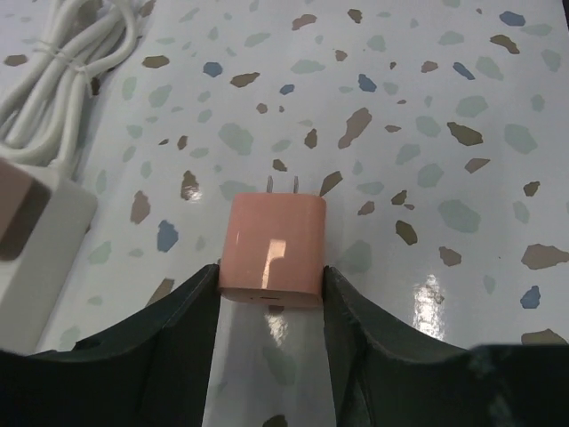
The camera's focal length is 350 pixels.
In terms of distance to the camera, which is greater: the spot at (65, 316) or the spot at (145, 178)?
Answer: the spot at (145, 178)
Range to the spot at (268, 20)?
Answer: 24.7 centimetres
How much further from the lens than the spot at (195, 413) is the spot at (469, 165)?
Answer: 7.9 centimetres
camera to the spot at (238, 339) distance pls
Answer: 16.3 centimetres
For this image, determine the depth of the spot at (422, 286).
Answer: 16.2 centimetres
